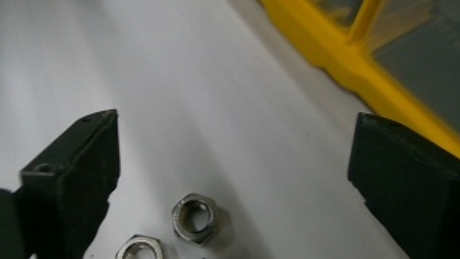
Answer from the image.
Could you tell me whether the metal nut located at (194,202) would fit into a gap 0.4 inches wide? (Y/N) N.
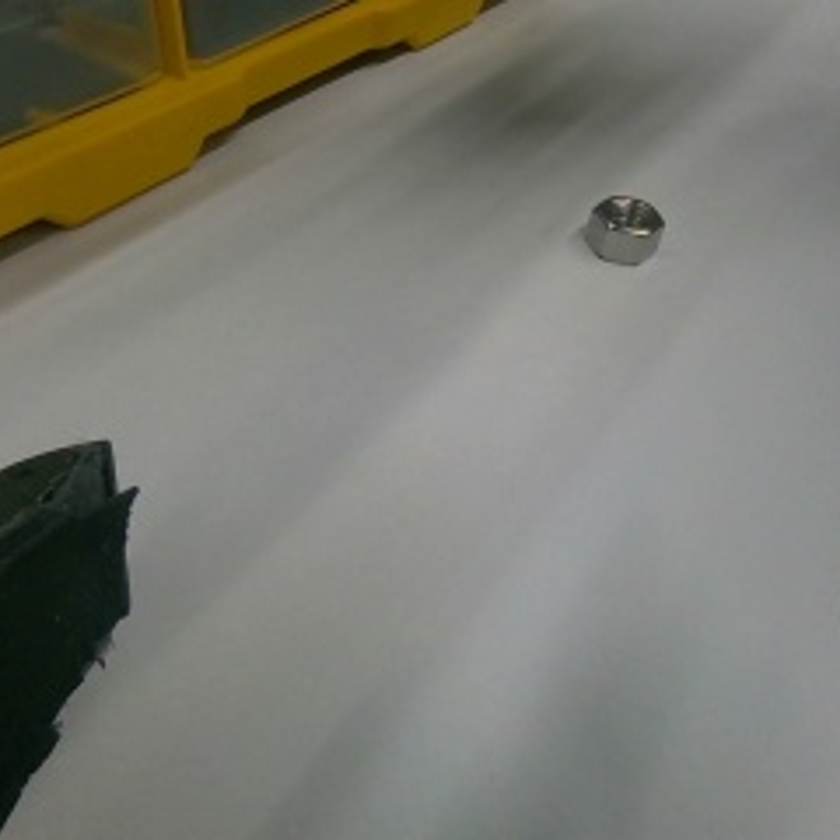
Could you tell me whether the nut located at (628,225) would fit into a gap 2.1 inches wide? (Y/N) Y.
